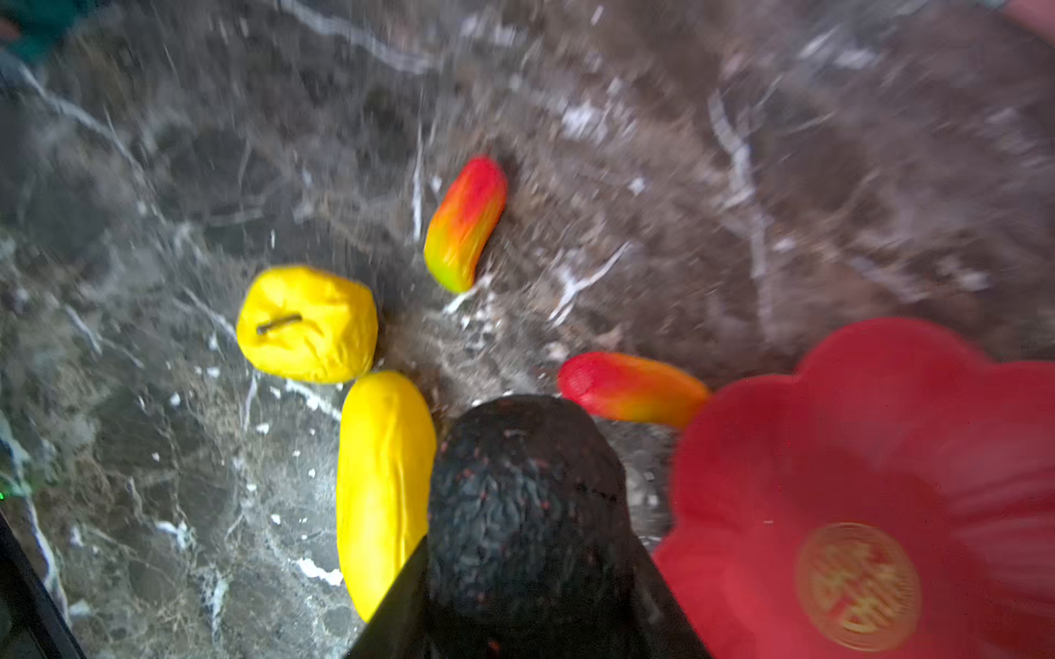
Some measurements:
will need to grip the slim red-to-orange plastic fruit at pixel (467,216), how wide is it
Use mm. 36
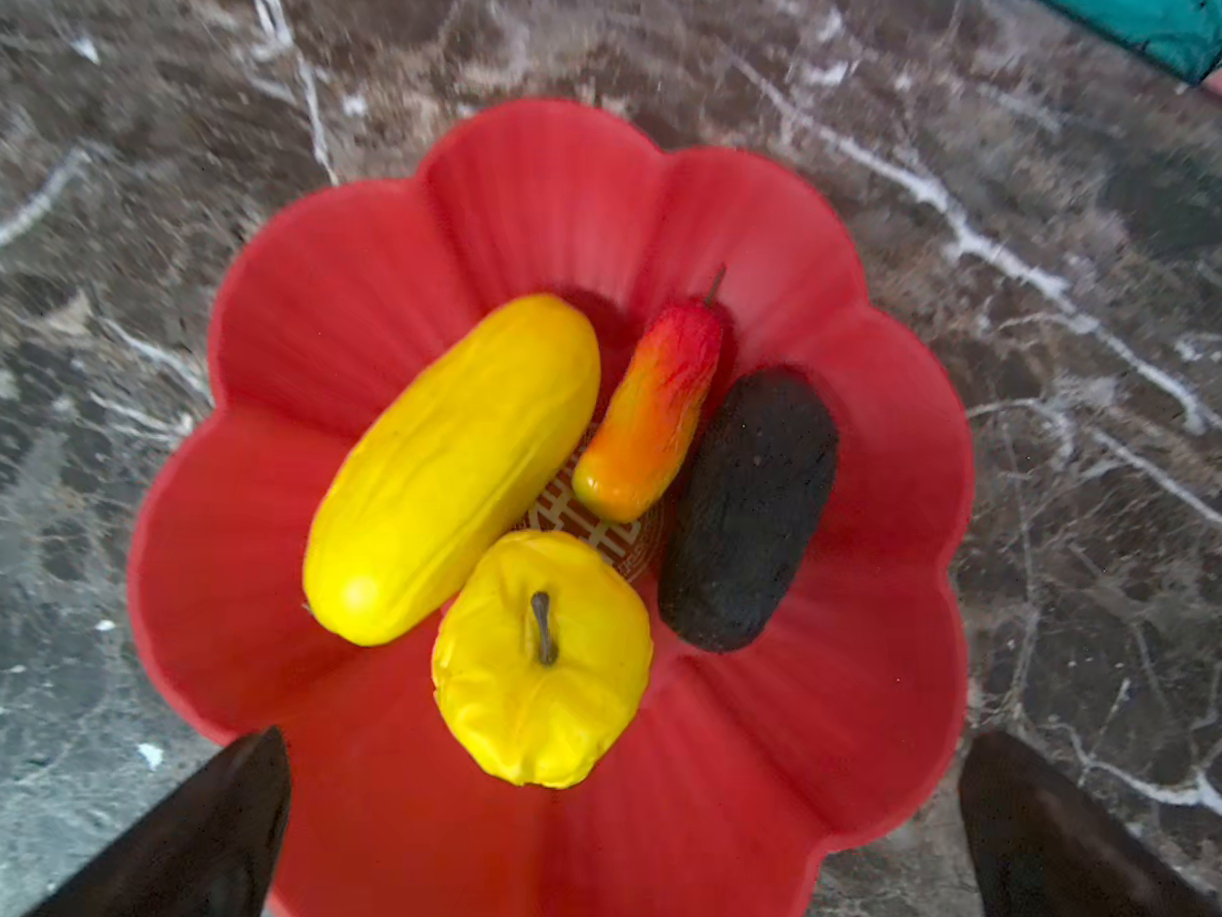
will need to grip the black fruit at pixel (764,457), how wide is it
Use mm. 43
